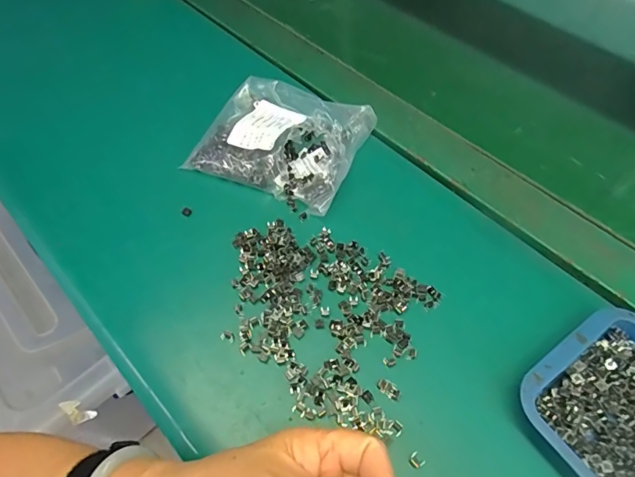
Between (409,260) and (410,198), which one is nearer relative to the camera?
(409,260)

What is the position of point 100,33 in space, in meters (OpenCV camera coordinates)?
(-0.360, -0.339, 0.713)

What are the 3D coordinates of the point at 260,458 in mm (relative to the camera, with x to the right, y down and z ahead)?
(-29, 111, 217)

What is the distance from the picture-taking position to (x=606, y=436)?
0.902ft

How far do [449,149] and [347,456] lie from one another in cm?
29.8

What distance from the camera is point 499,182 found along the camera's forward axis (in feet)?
1.296

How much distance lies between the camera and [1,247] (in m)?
0.738

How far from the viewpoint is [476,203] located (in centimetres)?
39.0

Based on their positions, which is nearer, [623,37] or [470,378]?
[470,378]

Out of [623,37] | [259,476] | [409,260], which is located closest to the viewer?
[259,476]

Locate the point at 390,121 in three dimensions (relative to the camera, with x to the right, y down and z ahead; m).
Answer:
(0.074, -0.117, 0.434)

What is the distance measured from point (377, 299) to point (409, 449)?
0.104 metres

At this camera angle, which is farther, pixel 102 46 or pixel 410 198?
pixel 102 46

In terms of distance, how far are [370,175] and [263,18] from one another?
0.910 feet

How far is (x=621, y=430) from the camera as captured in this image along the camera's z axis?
0.909 feet

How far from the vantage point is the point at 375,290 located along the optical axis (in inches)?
13.12

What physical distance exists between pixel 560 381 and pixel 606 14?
0.480 m

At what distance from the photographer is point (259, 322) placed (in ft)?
1.047

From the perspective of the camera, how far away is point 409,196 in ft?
1.308

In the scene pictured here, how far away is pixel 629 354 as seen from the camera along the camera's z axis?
0.995 ft

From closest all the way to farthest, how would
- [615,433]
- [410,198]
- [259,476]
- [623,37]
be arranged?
[259,476], [615,433], [410,198], [623,37]

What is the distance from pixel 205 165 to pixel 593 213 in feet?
1.165

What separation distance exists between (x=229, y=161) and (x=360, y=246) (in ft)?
0.465
